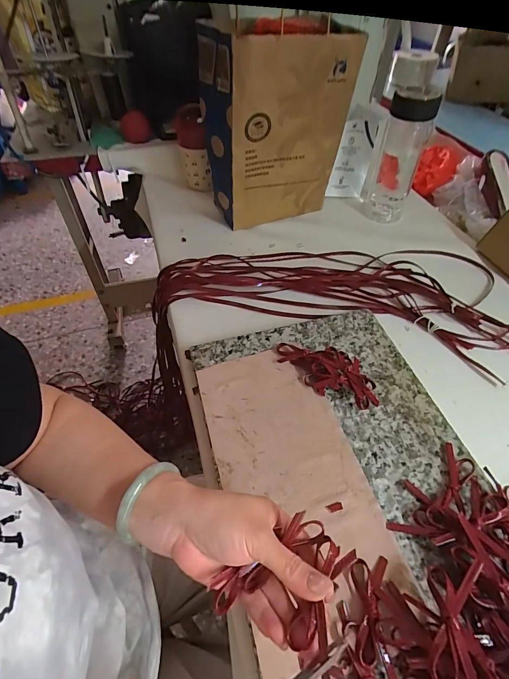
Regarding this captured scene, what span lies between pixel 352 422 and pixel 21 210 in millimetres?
2465

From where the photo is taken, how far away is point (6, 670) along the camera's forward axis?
172mm

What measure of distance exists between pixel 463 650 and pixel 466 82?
1.41 m

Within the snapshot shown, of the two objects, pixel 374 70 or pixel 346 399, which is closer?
pixel 346 399

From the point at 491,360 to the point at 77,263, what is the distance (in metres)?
1.83

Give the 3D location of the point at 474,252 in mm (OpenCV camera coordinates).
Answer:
(438, -173, 685)

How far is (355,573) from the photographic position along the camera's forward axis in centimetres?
31.3

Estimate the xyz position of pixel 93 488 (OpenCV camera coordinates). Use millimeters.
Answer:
(-142, 132, 305)

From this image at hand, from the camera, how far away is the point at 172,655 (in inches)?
16.15

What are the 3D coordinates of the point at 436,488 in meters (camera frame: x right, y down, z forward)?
(0.192, 0.157, 0.364)

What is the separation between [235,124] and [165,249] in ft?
0.85

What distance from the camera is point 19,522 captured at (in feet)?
0.67

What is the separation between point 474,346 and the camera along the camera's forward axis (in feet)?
1.69

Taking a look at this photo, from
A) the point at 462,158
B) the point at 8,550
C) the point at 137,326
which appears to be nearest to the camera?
the point at 8,550

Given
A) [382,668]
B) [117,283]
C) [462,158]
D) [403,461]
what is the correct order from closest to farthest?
[382,668], [403,461], [462,158], [117,283]

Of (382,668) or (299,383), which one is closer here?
(382,668)

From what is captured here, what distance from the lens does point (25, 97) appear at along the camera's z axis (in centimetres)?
100.9

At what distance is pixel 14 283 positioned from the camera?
5.447 ft

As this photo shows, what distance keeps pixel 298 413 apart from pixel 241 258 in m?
0.33

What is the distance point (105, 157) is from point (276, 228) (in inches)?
17.54

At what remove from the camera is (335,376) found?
1.399 feet

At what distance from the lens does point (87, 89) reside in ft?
2.94

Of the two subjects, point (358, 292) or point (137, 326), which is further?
point (137, 326)
